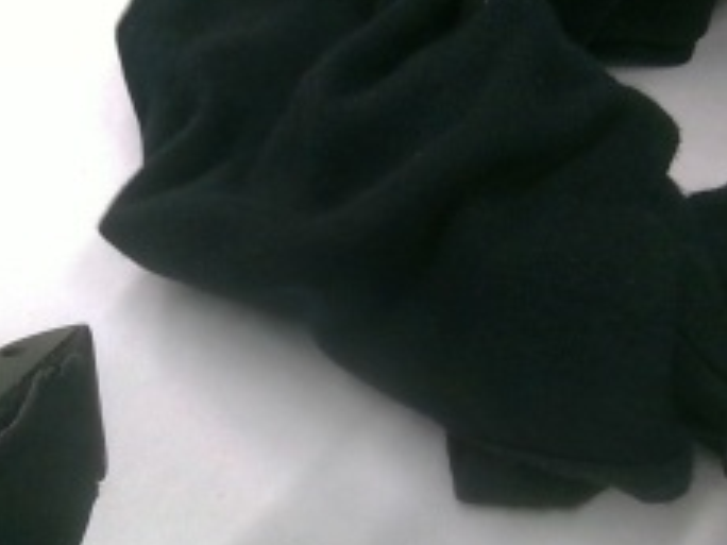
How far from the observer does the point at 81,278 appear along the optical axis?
0.568 ft

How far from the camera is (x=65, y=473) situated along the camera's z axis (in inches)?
3.13

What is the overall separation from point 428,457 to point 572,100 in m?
0.07

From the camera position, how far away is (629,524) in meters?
0.13

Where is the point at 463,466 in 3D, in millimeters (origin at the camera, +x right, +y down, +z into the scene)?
(19, 38, 133)

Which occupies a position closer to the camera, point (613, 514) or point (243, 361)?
point (613, 514)

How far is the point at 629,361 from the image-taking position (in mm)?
120

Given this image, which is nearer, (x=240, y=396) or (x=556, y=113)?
(x=556, y=113)

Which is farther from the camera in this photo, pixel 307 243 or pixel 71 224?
pixel 71 224

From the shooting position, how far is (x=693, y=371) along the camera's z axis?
0.382ft

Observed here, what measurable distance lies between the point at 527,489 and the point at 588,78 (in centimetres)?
7.9

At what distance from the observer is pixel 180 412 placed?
14.8 centimetres

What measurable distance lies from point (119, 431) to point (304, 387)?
0.04m

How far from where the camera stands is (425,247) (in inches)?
5.14

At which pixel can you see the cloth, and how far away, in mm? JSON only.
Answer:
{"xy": [495, 247], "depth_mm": 127}

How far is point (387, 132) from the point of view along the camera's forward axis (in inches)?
5.41

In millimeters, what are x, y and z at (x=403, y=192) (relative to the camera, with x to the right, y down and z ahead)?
(7, -15, 129)

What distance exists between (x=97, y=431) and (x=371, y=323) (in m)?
0.06
